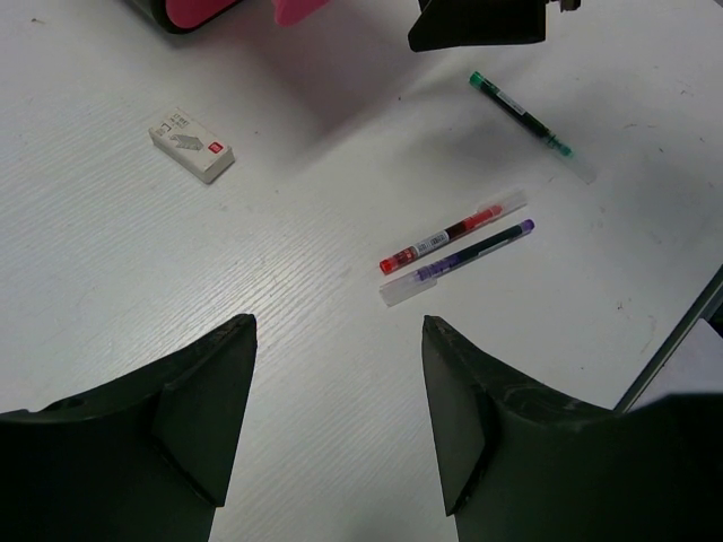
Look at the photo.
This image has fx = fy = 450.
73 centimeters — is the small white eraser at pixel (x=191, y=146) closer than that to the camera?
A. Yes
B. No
A.

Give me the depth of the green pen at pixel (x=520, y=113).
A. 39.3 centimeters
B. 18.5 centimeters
A.

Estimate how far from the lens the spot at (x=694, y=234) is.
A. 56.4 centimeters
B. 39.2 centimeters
B.

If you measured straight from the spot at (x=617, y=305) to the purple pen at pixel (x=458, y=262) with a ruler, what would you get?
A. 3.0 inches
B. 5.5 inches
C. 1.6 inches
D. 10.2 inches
B.

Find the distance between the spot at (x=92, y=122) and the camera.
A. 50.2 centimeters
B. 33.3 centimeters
B.

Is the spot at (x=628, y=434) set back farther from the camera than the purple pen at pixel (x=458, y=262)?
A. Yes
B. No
B.

